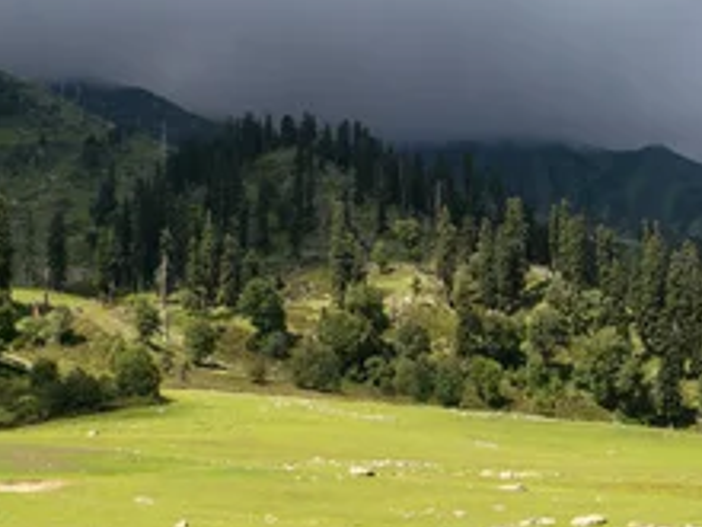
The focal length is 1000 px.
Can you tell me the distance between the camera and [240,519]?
153 feet

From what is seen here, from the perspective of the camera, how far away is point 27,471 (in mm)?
62635

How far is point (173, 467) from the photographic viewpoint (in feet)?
218

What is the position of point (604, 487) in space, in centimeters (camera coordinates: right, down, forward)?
(1553, 1404, 6220)

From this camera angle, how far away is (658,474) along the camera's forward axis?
73986 mm

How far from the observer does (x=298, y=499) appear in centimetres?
5373

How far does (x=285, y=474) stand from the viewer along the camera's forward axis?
64548mm

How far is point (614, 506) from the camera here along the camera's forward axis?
5114 cm

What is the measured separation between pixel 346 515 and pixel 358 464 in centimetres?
2491

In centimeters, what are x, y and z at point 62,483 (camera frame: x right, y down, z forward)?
(-1687, 1297, 5651)

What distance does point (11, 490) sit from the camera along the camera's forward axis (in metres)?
53.1

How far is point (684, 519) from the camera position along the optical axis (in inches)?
1836

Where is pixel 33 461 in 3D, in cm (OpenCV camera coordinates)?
(-2209, 1390, 6731)
